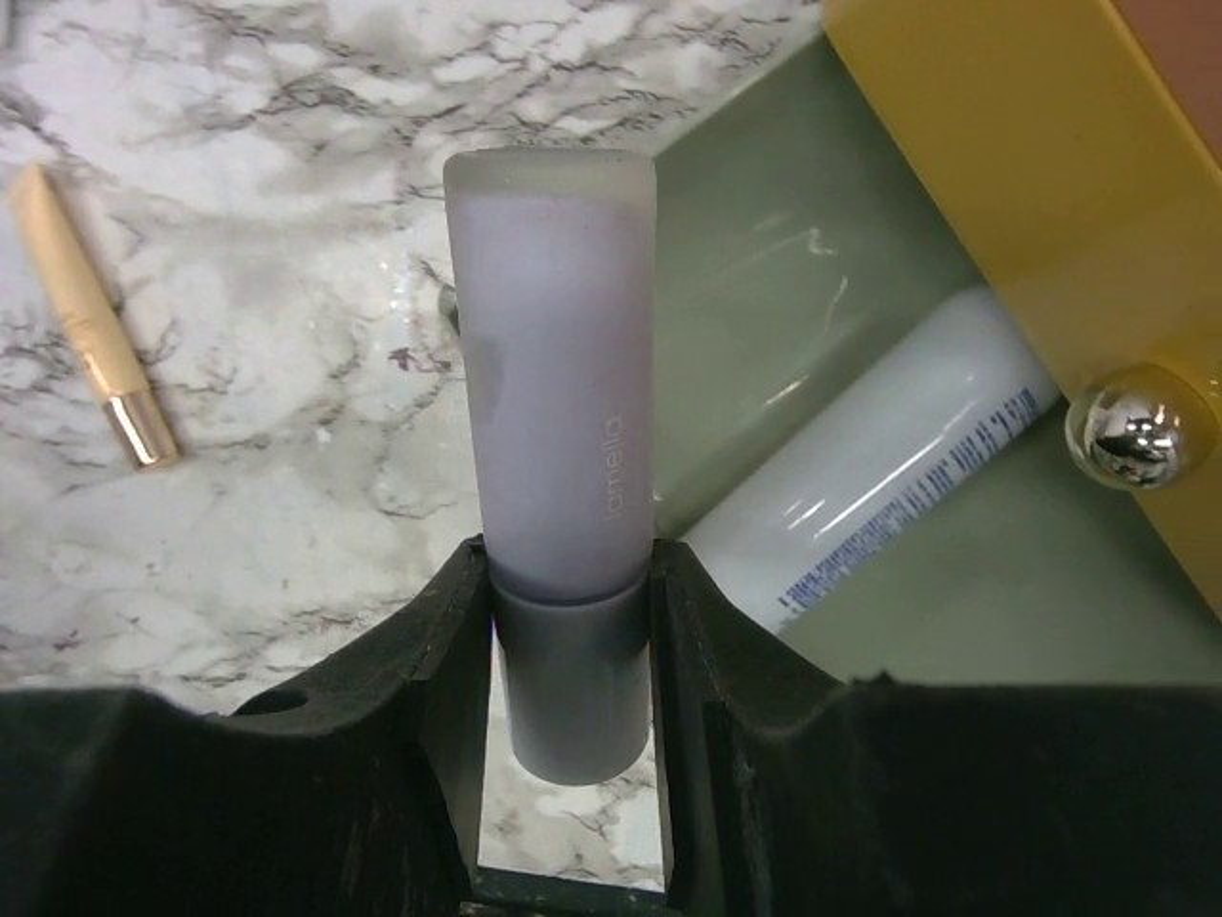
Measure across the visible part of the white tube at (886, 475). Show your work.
True span ≈ 4.2 cm
Opposite edges: (828, 408), (919, 514)
Span in the image = √((919 − 828)² + (514 − 408)²) = 140 px
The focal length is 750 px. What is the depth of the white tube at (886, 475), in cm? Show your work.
Depth = focal length × true span / span in the image = 750 × 4.2 / 140 = 22.5 cm
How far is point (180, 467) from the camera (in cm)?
30.8
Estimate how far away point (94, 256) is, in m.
0.302
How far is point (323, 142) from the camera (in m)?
0.285
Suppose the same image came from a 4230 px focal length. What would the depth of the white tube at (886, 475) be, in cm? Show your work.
Depth = focal length × true span / span in the image = 4230 × 4.2 / 140 = 126.9 cm
